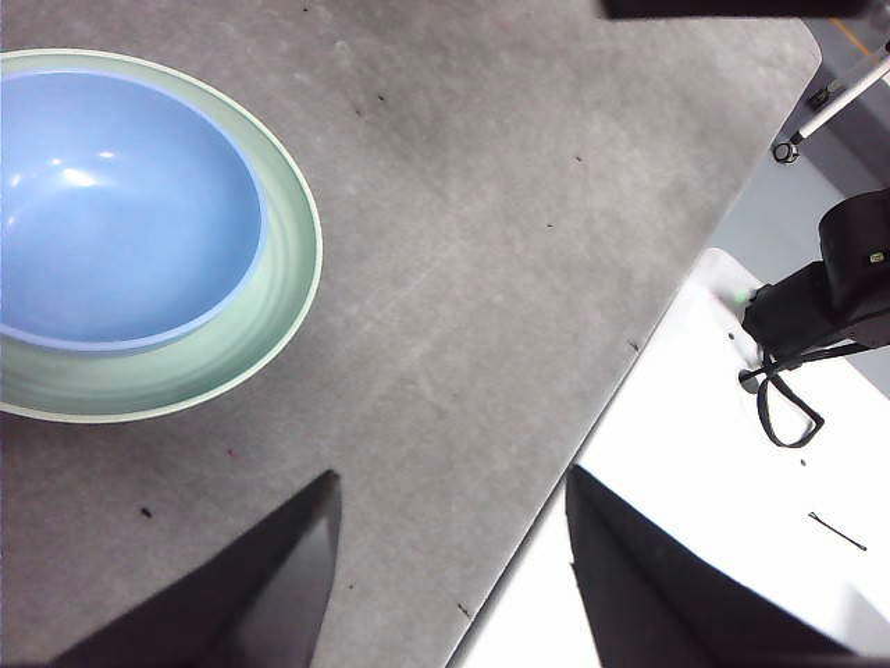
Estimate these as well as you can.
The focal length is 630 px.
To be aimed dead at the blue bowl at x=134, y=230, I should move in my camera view up.
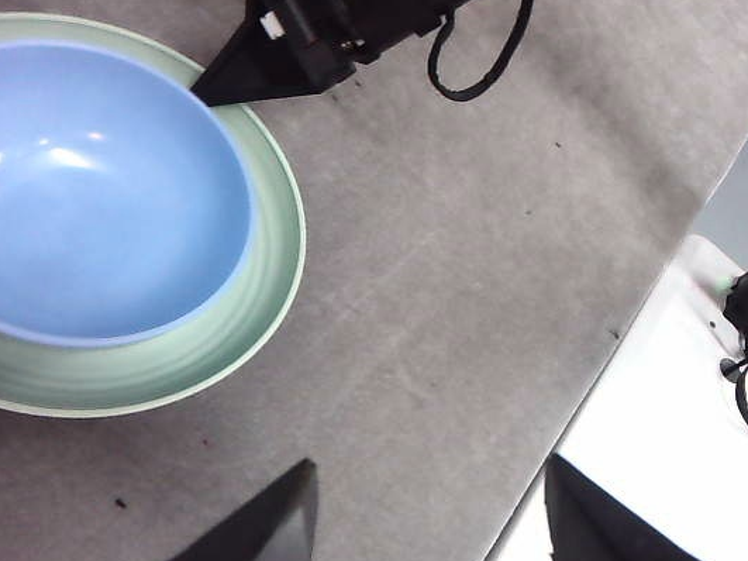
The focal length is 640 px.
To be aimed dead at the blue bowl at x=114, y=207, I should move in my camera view up.
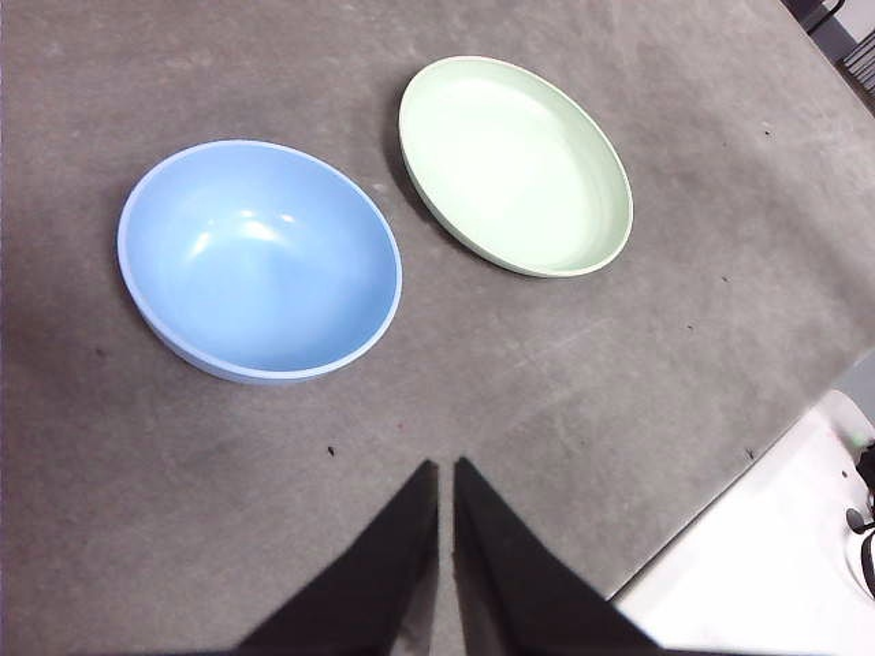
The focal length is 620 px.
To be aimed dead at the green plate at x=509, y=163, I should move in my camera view up.
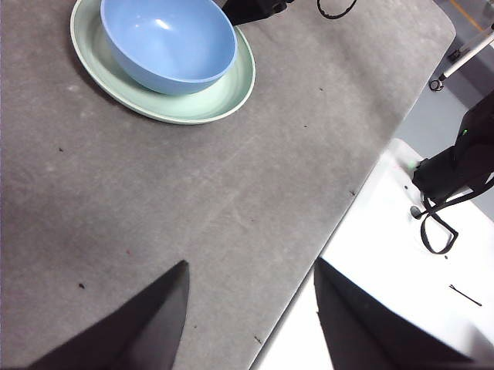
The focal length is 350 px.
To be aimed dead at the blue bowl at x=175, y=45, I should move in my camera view up.
